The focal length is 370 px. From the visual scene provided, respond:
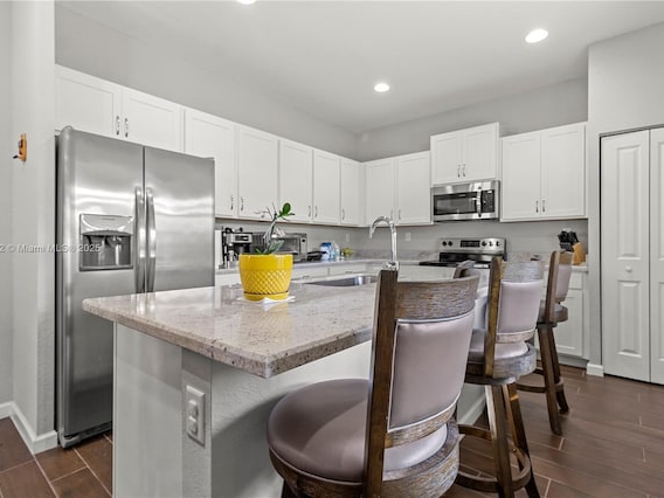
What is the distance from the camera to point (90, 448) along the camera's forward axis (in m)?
2.06

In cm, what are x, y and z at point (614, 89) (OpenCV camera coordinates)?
(242, -137, 324)

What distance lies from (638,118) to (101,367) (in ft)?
14.4

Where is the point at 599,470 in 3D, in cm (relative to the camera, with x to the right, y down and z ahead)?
(134, 111, 189)

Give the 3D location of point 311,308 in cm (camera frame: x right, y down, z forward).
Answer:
(-6, 18, 111)

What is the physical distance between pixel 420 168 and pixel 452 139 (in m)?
0.53

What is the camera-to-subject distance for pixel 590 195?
11.0 ft

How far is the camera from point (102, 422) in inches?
86.0

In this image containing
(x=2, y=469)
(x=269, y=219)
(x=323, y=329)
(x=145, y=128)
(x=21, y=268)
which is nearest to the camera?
(x=323, y=329)

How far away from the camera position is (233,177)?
3.56 metres

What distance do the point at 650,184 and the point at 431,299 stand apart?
3.40 metres

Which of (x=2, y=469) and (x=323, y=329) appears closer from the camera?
(x=323, y=329)

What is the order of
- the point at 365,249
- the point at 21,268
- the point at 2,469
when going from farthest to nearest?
the point at 365,249
the point at 21,268
the point at 2,469

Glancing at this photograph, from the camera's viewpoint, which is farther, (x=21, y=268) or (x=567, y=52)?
(x=567, y=52)

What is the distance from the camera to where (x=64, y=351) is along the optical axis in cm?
206

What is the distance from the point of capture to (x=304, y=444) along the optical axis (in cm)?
82

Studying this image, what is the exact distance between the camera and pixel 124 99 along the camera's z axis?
110 inches

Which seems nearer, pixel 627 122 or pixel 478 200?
pixel 627 122

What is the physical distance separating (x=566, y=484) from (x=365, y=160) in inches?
188

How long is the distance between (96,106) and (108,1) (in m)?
0.82

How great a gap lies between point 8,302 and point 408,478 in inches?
115

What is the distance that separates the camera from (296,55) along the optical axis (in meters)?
3.47

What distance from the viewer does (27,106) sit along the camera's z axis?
221cm
